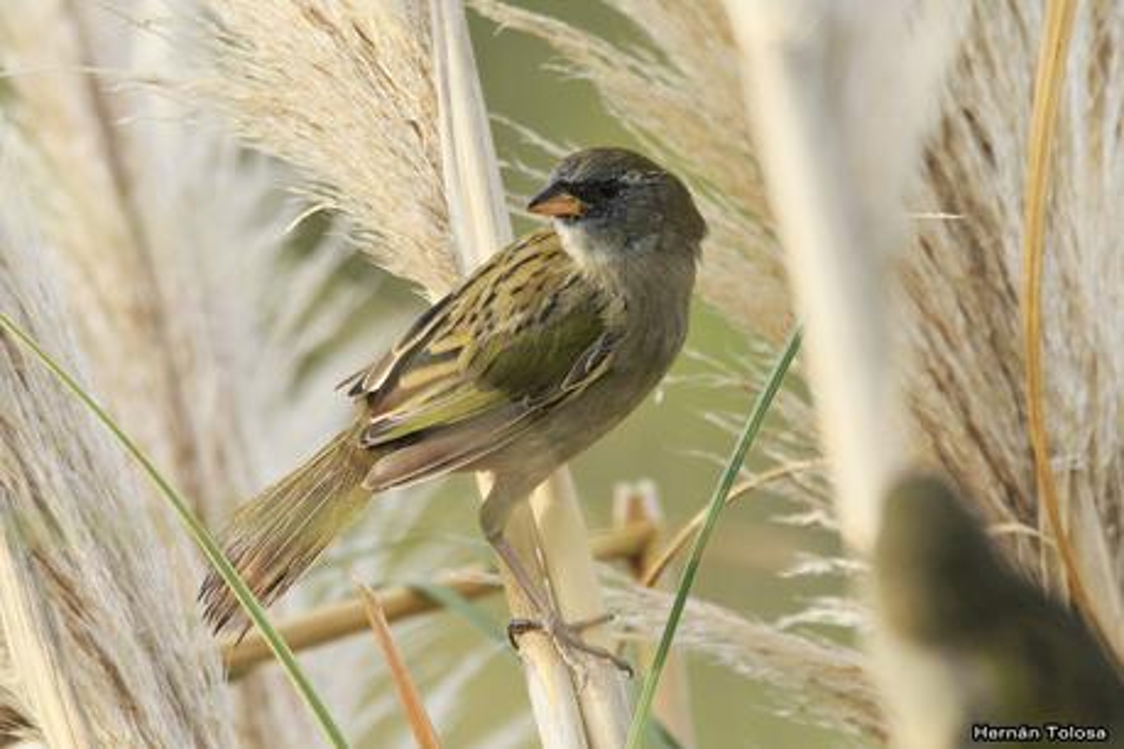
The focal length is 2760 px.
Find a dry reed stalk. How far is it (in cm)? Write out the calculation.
Position in the image: (405, 600)
Opposite edges: (224, 654), (650, 532)
Span in the image = √((650 − 224)² + (654 − 532)²) = 443 px
Actual span ≈ 12.0 cm
Depth = focal length × actual span / span in the image = 2760 × 12.0 / 443 = 74.8 cm
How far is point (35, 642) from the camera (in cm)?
59.7
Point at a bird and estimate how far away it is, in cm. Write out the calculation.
Position in the image: (498, 378)
Opposite edges: (214, 627), (694, 201)
Span in the image = √((694 − 214)² + (627 − 201)²) = 642 px
Actual span ≈ 18.6 cm
Depth = focal length × actual span / span in the image = 2760 × 18.6 / 642 = 80.0 cm
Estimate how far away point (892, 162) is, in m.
0.369
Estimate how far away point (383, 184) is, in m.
0.653
